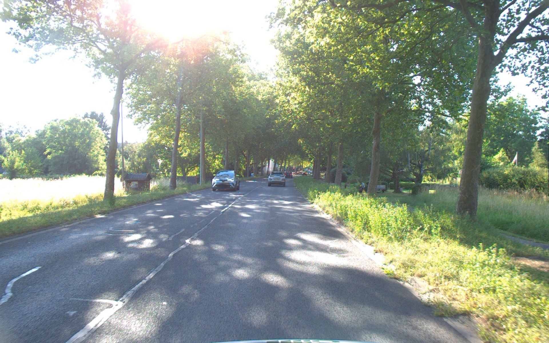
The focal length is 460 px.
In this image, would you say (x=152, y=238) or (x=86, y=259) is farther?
(x=152, y=238)

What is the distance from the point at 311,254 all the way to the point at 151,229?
16.2ft

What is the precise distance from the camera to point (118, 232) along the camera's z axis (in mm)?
11087

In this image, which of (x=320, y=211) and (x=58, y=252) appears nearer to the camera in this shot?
(x=58, y=252)

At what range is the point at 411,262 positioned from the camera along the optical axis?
749 cm

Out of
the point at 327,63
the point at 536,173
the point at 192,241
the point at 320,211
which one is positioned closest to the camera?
the point at 192,241

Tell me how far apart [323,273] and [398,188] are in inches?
2232

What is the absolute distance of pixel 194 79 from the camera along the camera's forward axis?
102 feet

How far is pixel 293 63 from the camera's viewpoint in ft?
74.0

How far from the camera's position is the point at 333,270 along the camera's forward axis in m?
7.25

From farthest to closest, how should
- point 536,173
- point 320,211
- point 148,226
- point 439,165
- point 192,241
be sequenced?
point 439,165, point 536,173, point 320,211, point 148,226, point 192,241

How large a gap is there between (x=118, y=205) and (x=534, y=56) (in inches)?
652

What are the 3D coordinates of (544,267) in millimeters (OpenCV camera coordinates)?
(4158, 1469, 7235)

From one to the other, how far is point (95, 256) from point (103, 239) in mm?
2024

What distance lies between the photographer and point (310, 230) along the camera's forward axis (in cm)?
1229

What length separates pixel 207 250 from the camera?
879cm

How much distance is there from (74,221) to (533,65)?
651 inches

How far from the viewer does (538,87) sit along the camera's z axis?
16562mm

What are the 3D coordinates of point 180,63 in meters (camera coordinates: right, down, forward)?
(-6.36, -6.46, 29.86)

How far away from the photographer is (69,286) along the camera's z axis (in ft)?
19.7

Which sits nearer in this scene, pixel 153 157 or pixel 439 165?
pixel 439 165

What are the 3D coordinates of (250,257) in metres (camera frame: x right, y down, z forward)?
(-0.51, 1.51, 8.25)

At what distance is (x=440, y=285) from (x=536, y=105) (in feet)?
41.7
